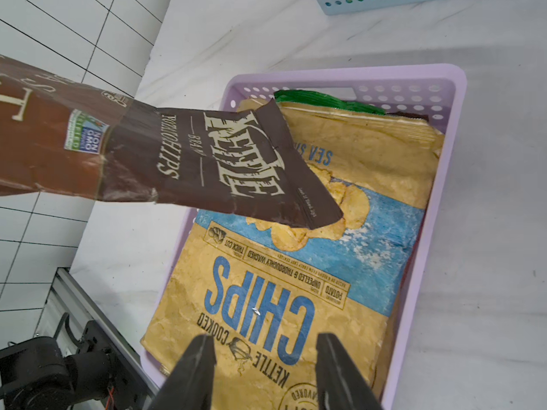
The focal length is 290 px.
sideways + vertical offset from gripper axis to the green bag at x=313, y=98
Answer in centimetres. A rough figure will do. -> 5 right; 3 up
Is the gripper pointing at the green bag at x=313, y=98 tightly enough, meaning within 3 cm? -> No.
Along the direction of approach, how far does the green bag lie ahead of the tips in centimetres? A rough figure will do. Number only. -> 25
